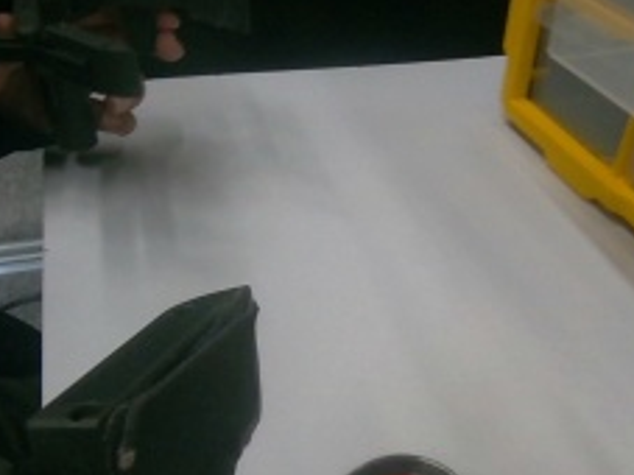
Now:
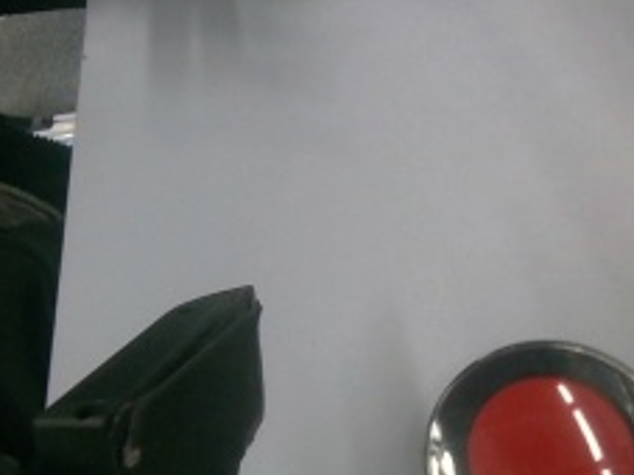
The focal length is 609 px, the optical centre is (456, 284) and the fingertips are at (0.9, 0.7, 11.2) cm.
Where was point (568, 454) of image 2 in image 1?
out of view
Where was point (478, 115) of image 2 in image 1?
[355, 298]
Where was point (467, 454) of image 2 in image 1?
out of view
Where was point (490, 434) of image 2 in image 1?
out of view
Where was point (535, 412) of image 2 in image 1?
out of view
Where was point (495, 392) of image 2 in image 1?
out of view
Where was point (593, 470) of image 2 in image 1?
out of view
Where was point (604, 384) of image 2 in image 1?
out of view
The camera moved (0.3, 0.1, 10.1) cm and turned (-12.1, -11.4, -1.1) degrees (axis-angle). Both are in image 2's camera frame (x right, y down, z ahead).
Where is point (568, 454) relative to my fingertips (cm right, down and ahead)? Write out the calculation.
Same point in image 1: out of view, so can't triangulate
Estimated depth ≈ 14.3 cm
Right of the camera = (x − centre x) × depth / focal length = (568 − 456) × 14.3 / 609 = 2.6 cm
Down from the camera = (y − centre y) × depth / focal length = (454 − 284) × 14.3 / 609 = 4.0 cm
Offset = (right, down, depth) − fingertips = (2.6, 4.0, 14.3) − (0.9, 0.7, 11.2) = (1.7, 3.3, 3.1) cm
Between the fingers? no
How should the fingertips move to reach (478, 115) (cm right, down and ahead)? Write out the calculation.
Same point in image 1: (355, 298)
Lens distortion: small
Corrected for the turn = (355, 298) rotated by (12.1, 11.4, 1.1) degrees = (478, 167)
Shift in y = 167 − 115 = 52 px
Pixels from centre = 167 − 284 = -117 px
Depth = (focal length × move down − pixels from centre × move ahead) / shift = (609 × 0.1 − (-117) × 10.1) / 52 = (60.9 − (-1181.7)) / 52 = 1242.6 / 52 = 23.9 cm
Right of the camera = (x − centre x) × depth / focal length = (478 − 456) × 23.9 / 609 = 0.9 cm
Down from the camera = (y − centre y) × depth / focal length = (115 − 284) × 23.9 / 609 = -6.6 cm
Offset = (right, down, depth) − fingertips = (0.9, -6.6, 23.9) − (0.9, 0.7, 11.2) = (0.0, -7.3, 12.7) cm
Between the fingers? no
